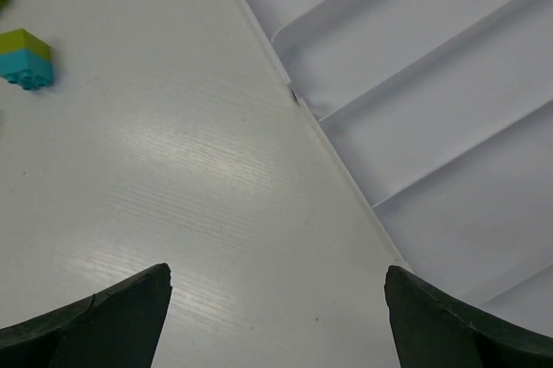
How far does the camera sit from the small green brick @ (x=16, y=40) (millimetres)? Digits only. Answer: 338
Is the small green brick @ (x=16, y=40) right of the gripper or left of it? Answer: left
